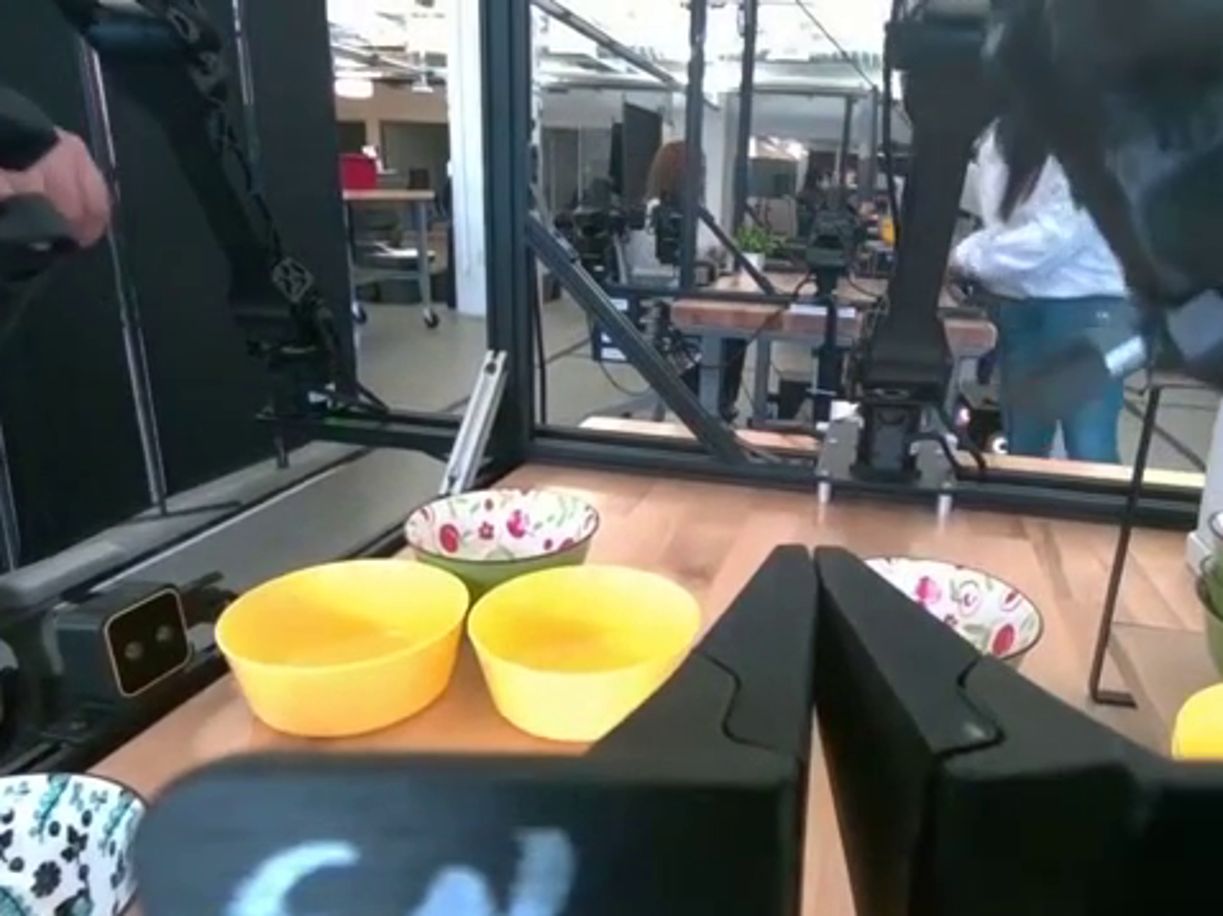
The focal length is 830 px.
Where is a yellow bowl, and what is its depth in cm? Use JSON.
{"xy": [339, 638], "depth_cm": 46.4}
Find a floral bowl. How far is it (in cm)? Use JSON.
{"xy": [492, 536], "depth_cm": 57.5}
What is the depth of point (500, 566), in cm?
50.3
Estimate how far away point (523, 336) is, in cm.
78.6
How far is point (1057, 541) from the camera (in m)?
0.686
